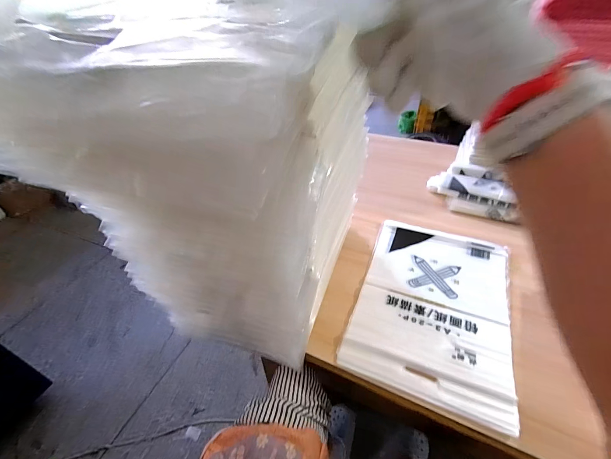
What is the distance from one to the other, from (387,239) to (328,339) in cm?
38.6

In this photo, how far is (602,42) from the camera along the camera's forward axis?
770mm

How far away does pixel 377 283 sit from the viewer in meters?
0.75

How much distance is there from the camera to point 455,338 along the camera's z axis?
626mm

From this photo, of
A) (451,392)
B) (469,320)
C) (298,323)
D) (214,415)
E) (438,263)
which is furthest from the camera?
(214,415)

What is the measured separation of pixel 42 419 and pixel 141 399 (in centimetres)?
49.3

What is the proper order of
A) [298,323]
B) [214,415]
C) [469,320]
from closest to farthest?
[298,323], [469,320], [214,415]

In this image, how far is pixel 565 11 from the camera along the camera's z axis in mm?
771

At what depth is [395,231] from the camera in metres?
0.91

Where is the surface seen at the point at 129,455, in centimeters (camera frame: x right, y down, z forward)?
(-73.8, 94.6, 119.8)

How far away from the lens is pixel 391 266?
799 mm

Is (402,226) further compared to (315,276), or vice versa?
(402,226)

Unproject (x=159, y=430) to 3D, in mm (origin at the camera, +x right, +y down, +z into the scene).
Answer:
(-654, 903, 1283)

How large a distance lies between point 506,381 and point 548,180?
1.834ft

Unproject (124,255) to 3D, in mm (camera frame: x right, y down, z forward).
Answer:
(-301, 43, 477)

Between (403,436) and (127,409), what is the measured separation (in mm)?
1277

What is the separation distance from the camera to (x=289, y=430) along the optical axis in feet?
1.74

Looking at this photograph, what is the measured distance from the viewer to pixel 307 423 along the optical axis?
0.57 m

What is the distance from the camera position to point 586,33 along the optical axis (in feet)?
2.52

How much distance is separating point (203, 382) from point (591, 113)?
5.414 feet

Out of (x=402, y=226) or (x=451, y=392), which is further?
(x=402, y=226)

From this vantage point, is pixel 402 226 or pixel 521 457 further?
pixel 402 226

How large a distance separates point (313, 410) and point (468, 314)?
414mm
